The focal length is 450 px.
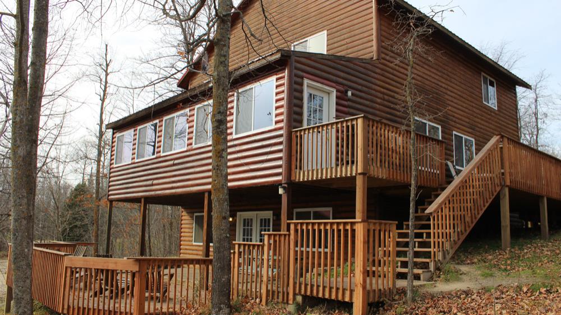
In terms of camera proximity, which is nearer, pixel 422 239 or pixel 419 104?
pixel 422 239

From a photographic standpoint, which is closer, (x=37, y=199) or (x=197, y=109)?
(x=197, y=109)

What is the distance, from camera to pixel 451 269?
358 inches

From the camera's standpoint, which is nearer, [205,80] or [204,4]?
[204,4]

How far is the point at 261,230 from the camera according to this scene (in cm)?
1541

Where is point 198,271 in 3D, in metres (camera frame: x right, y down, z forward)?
(-2.67, 3.71, 14.76)

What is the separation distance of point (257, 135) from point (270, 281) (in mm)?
3937

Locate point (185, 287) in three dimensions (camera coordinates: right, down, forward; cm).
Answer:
(-255, 349, 1221)

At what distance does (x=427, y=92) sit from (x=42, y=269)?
12.2 meters

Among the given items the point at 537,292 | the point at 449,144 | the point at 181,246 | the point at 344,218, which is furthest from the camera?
the point at 181,246

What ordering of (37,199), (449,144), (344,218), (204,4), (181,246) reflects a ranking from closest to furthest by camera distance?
(204,4), (344,218), (449,144), (181,246), (37,199)

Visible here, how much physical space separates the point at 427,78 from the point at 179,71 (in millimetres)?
9416

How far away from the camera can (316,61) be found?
11195 mm

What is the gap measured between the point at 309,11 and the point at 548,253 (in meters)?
10.5

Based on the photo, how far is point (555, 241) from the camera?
12.0 meters

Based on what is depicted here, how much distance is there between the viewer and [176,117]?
1498 cm

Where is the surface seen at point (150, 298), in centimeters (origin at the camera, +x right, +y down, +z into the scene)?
(-231, 249, 804)

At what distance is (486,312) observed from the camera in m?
6.48

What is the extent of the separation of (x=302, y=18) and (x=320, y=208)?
7053 mm

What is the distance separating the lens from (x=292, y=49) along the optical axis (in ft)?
53.6

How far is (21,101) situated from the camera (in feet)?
24.5

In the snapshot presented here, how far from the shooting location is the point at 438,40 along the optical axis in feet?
51.3

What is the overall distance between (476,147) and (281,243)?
11.2 metres
